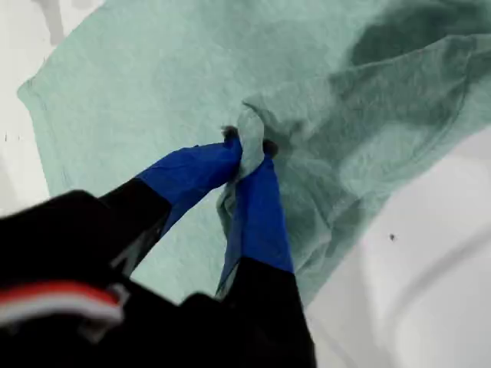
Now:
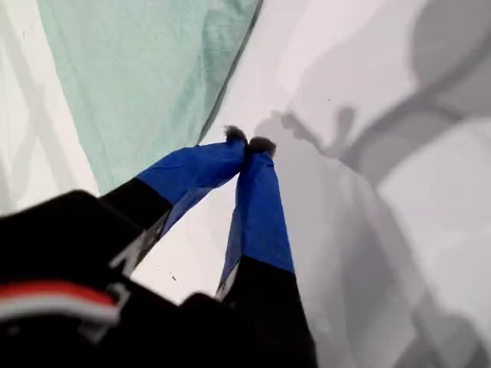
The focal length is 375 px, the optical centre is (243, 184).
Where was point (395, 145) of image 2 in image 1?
out of view
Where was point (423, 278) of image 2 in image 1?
out of view
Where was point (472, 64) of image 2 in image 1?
out of view
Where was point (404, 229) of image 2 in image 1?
out of view
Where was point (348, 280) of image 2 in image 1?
out of view
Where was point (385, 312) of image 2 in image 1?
out of view
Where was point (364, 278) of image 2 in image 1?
out of view
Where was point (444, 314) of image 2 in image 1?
out of view
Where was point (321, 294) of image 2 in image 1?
out of view
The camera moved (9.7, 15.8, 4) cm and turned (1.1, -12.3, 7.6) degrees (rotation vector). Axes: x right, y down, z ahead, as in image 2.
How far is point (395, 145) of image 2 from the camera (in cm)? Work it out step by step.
Same point in image 1: out of view, so can't triangulate
Depth by eye: about 18.7 cm
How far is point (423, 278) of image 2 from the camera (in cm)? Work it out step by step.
Same point in image 1: out of view, so can't triangulate
Depth by eye: about 19.6 cm
